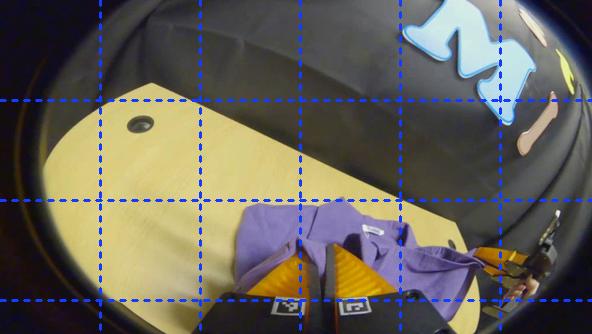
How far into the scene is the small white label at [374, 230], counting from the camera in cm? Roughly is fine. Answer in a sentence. The small white label at [374, 230] lies at roughly 32 cm from the camera.
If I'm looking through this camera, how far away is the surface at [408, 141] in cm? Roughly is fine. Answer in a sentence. In camera coordinates, the surface at [408, 141] has a depth of 39 cm.
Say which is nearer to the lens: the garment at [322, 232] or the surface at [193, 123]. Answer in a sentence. Between the garment at [322, 232] and the surface at [193, 123], the one that comes first in depth is the garment at [322, 232].
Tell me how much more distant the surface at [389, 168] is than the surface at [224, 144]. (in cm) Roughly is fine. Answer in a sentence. The extra depth of the surface at [389, 168] over the surface at [224, 144] is 10 cm.
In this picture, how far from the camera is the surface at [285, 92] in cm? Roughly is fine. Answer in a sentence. The z-distance from the camera to the surface at [285, 92] is 40 cm.
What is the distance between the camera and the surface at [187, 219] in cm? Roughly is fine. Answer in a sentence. Relative to the camera, the surface at [187, 219] sits at a depth of 21 cm.
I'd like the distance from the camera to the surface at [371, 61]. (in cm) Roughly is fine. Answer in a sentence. From the viewpoint of this photo, the surface at [371, 61] is 31 cm away.
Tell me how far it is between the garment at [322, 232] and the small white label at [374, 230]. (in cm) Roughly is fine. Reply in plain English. Straight-line distance, the garment at [322, 232] to the small white label at [374, 230]: 12 cm.
